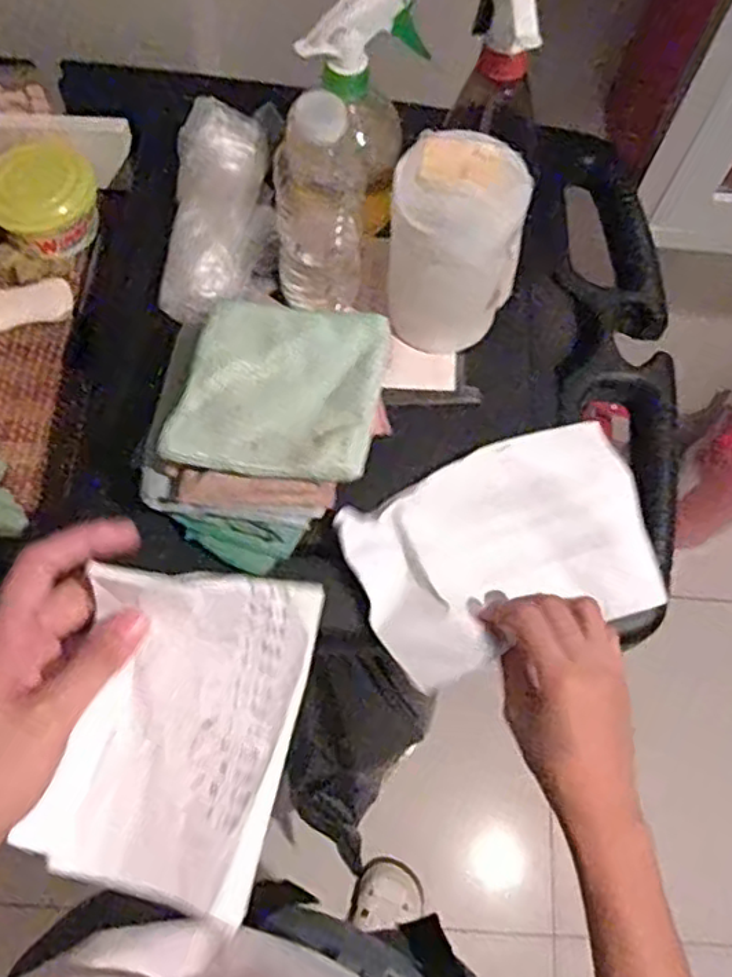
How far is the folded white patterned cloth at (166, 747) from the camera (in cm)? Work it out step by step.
Edges: (209, 573), (122, 893)
Actual span: about 15.2 cm
Apparent span = sqrt((209 - 122)^2 + (893 - 573)^2) = 332 px
Focal length: about 770 px
Depth = focal length * actual span / apparent span = 770 * 15.2 / 332 = 35.3 cm
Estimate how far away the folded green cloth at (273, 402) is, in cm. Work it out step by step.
Edges: (162, 420), (375, 420)
Actual span: about 12.7 cm
Apparent span = 375 - 162 = 213 px
Depth = focal length * actual span / apparent span = 770 * 12.7 / 213 = 45.9 cm
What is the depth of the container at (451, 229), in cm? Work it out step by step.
Edges: (468, 130), (447, 354)
Actual span: about 15.7 cm
Apparent span = sqrt((468 - 447)^2 + (354 - 130)^2) = 225 px
Depth = focal length * actual span / apparent span = 770 * 15.7 / 225 = 53.7 cm
